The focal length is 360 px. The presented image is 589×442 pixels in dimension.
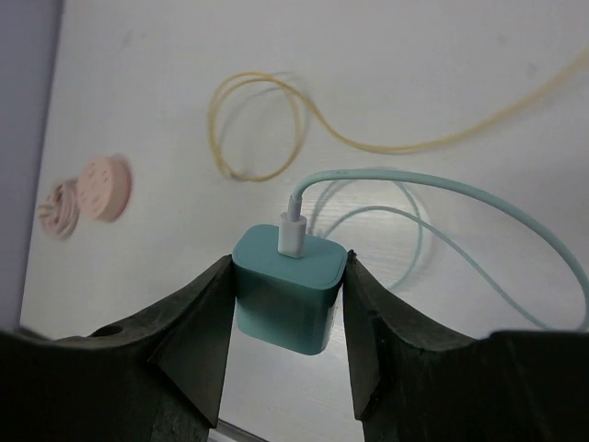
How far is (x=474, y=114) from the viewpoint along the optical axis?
11.86 inches

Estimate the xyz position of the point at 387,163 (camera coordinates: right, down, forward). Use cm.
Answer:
(8.0, -5.2, 33.8)

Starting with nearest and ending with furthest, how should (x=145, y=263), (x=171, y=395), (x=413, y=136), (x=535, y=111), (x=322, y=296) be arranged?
(x=171, y=395) → (x=322, y=296) → (x=535, y=111) → (x=413, y=136) → (x=145, y=263)

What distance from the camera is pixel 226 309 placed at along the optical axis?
0.124 metres

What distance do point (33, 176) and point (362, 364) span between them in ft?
2.775

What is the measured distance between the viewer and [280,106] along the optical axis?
40.7 cm

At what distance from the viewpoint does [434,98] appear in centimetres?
31.9

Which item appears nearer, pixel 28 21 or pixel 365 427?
pixel 365 427

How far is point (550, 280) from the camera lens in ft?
0.867

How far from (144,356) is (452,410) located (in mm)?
49

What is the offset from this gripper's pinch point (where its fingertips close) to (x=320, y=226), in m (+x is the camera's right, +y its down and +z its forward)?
(0.024, -0.011, 0.218)

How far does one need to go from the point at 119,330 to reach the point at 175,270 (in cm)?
42.4

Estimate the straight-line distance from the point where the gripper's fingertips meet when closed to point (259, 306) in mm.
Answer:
21

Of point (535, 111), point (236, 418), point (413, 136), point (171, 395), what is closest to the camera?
point (171, 395)

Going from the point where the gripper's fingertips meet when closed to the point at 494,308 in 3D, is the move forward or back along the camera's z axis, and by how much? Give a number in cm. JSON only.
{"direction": "forward", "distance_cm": 13.2}

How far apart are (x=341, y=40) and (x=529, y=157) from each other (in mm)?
216

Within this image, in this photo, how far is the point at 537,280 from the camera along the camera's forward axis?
269mm

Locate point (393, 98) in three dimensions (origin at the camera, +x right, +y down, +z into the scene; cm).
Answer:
(8.6, -11.3, 33.9)

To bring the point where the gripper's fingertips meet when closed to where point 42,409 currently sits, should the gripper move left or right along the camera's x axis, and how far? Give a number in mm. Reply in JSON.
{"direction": "left", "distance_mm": 26}

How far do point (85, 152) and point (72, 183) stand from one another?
0.061 m

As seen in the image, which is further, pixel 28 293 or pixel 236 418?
pixel 28 293

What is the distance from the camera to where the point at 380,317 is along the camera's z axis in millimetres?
83

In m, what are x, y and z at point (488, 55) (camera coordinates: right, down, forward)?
(0.156, -0.137, 0.299)

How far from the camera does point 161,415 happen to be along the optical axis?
0.071 m

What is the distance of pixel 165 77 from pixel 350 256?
49.0 centimetres

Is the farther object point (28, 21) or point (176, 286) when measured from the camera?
point (28, 21)

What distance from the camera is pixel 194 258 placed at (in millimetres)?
458
